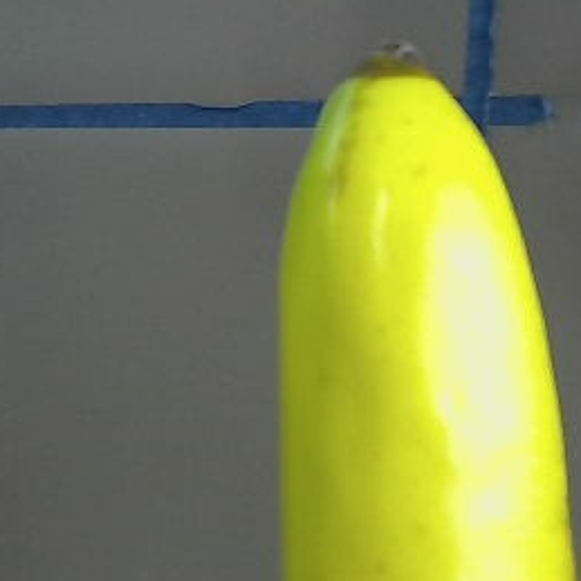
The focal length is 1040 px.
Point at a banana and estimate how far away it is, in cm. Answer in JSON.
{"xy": [429, 570], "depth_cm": 11.2}
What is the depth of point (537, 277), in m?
0.328
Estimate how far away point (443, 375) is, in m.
0.117
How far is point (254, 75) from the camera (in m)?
0.382
